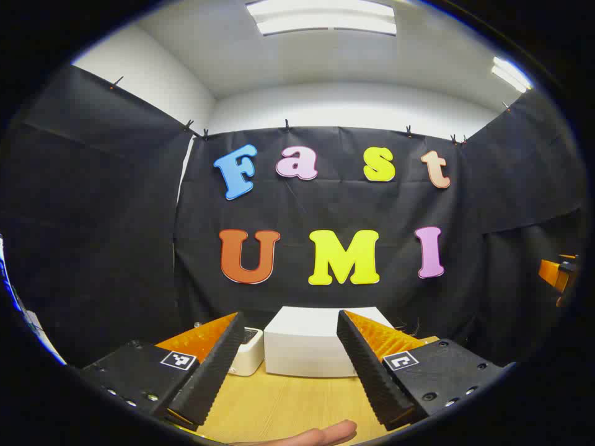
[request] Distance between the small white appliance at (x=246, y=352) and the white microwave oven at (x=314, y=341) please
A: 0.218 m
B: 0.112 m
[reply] A: 0.218 m
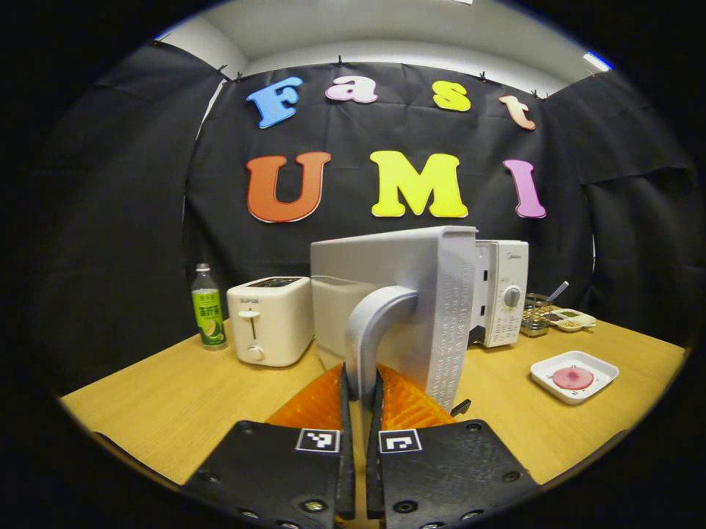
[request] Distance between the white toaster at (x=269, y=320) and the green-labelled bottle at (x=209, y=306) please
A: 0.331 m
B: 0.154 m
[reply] B: 0.154 m
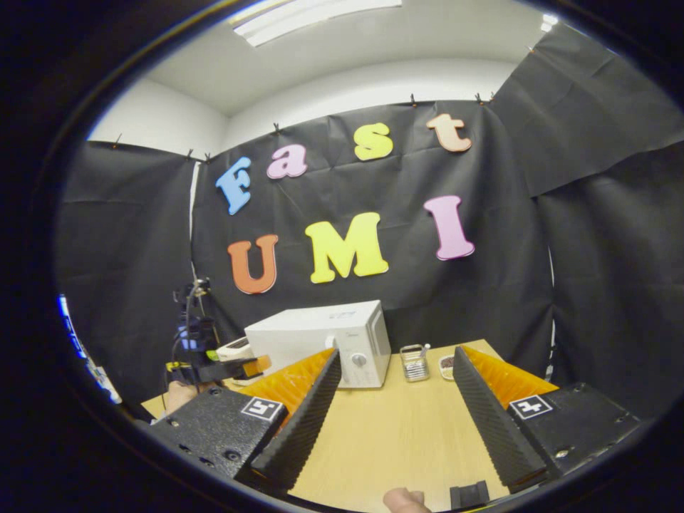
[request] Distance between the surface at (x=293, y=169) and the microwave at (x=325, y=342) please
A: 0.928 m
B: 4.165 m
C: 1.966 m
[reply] A: 0.928 m
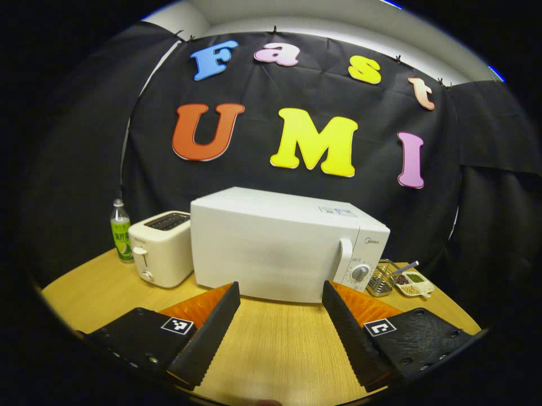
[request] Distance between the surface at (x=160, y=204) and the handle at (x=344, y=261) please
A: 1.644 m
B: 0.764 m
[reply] B: 0.764 m
